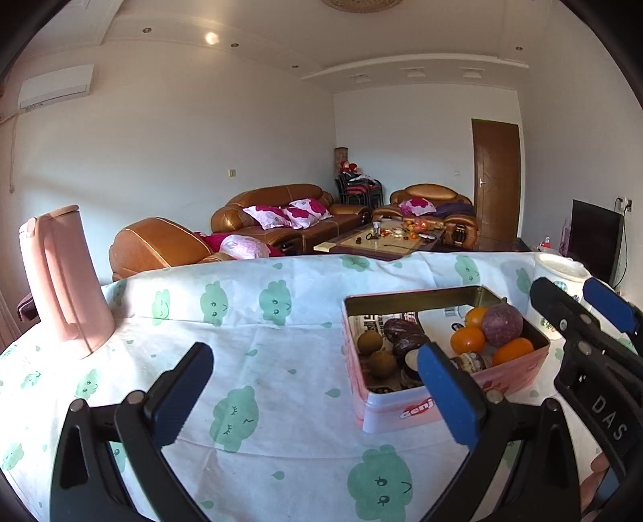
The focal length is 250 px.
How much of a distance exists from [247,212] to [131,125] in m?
1.578

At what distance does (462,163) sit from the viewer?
326.6cm

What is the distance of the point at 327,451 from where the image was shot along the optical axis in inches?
5.69

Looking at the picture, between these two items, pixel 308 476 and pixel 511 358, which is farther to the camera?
pixel 511 358

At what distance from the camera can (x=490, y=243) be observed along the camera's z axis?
124.19 inches

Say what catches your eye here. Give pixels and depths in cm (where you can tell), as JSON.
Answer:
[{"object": "pink tin", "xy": [402, 406], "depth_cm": 14.2}, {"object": "round purple fruit", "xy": [502, 324], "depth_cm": 18.8}, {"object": "tall pink jug", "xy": [60, 281]}]

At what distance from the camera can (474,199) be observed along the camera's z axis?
11.084 feet

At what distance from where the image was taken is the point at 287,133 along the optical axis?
10.582 ft

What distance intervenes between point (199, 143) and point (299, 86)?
2203 millimetres

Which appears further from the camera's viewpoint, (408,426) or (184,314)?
(184,314)

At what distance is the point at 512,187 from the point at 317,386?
455.5cm

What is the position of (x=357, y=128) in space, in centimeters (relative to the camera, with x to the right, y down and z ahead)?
(81.7, -274.1, 398.5)

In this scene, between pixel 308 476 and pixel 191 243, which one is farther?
pixel 191 243

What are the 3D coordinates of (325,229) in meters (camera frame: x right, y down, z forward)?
(0.119, -0.491, 2.644)

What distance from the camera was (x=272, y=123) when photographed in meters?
2.958

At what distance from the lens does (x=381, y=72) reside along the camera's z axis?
9.327 ft

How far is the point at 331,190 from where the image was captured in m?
4.282

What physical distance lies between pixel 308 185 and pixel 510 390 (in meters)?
3.667
